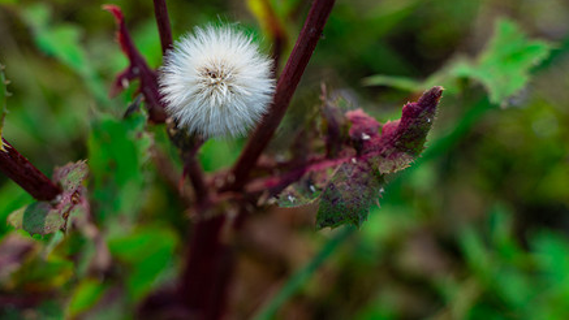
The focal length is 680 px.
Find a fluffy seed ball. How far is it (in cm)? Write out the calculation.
Location: (216, 82)
Endpoints: (167, 55), (266, 109)
Size in the image = sqrt((266 - 167)**2 + (109 - 55)**2) = 113 px
Real size ~ 2.6 cm
Depth = focal length * real size / size in the image = 680 * 2.6 / 113 = 15.6 cm
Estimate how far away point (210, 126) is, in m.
0.157
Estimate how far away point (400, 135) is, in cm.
16.3
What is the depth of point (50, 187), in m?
0.178
